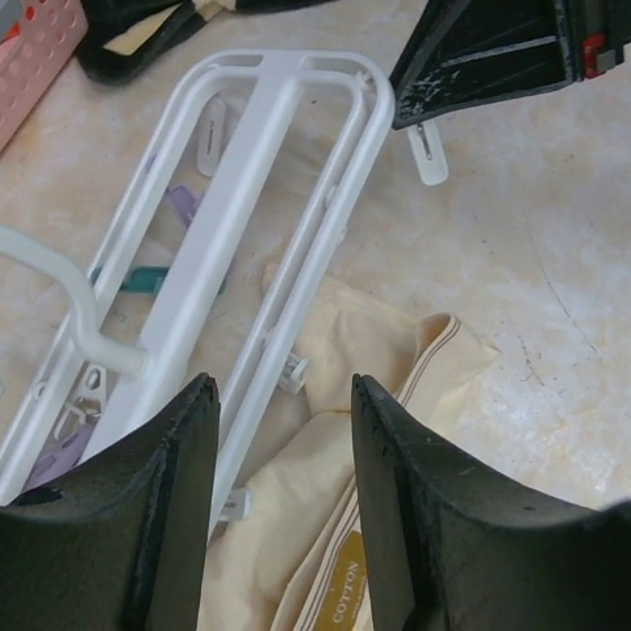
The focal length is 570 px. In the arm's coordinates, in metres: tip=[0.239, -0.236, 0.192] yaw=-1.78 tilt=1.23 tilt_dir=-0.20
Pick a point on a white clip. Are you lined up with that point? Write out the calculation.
White clip: at (423, 134)
Going straight down, the gripper lands at: (295, 457)
Error right in the picture ≈ 0.065 m
Error up in the picture ≈ 0.150 m
Picture right, in the arm's axes = (cos(yaw), sin(yaw)) = (cos(-1.78), sin(-1.78)) = (-0.208, -0.978)
Picture up, in the arm's axes = (-sin(yaw), cos(yaw)) = (0.978, -0.208)
Move = error right × picture right + error up × picture up = 0.065 × (-0.208, -0.978) + 0.150 × (0.978, -0.208) = (0.133, -0.095) m
New position = tip + move = (0.239, -0.236) + (0.133, -0.095) = (0.372, -0.331) m
Distance to move = √(0.133² + (-0.095)²) = 0.163 m
Lined up (within 0.02 m)? 0.163 ≥ 0.02, so no
